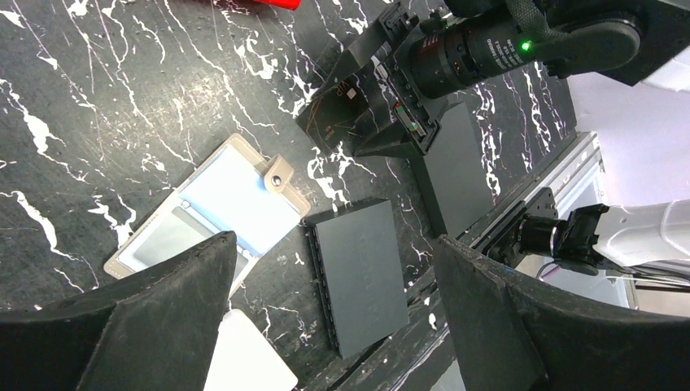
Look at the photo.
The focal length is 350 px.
Which one is farther, camera-wise: point 390,339 or point 496,80? -> point 496,80
Depth of point 329,306 from the viewer? A rough figure will do. Write numbers in words. -> thirty-nine centimetres
I want to know how far point 162,100 is from the camera. A rough figure will do. Write numbers in words. -> thirty centimetres
distance from camera to point 89,307? A rough figure will do. Write numbers in words. -> seven centimetres
Depth reading at point 655,321? A rough figure will do. Write numbers in words. -> five centimetres
How far off is point 334,230 from whoever took this picture? A rough figure will do. Write numbers in words. -> thirty-seven centimetres
Point 496,80 to point 89,307, how far? A rough figure will do. Write numbers in words. -> fifty-eight centimetres
